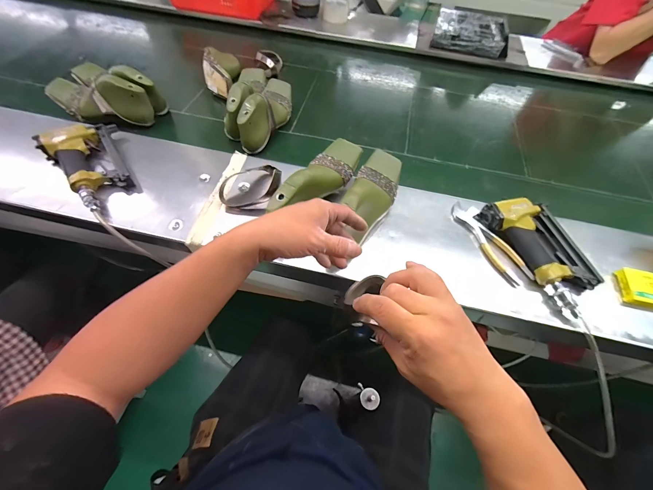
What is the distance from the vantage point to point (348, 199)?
1.506 ft

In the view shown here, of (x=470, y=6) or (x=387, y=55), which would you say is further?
(x=470, y=6)

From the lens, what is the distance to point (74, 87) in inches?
26.99

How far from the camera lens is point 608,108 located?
112.5 cm

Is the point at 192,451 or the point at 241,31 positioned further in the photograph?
the point at 241,31

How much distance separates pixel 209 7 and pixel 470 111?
3.141 feet

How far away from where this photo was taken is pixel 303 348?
0.64 m

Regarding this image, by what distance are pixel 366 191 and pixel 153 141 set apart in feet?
1.75

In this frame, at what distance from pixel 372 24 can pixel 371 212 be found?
4.006 feet

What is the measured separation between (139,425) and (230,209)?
1022mm

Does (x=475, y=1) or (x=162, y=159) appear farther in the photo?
(x=475, y=1)

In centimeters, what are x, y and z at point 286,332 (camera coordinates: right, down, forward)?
(-8.6, 18.6, 60.4)

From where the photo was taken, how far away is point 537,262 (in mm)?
503

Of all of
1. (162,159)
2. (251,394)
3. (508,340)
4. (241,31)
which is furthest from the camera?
(241,31)

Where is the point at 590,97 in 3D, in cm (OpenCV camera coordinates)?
(99.8, -55.9, 107.4)

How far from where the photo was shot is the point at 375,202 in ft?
1.66

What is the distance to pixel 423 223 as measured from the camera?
556mm

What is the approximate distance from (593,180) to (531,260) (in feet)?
3.21

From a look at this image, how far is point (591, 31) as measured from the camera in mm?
990

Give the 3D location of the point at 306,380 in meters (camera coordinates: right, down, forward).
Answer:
(-0.076, 0.507, 1.067)

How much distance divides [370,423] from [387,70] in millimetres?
1035

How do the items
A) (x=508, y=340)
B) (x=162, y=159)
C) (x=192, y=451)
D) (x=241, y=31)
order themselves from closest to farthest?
(x=192, y=451)
(x=162, y=159)
(x=508, y=340)
(x=241, y=31)

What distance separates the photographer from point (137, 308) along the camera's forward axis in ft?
0.91
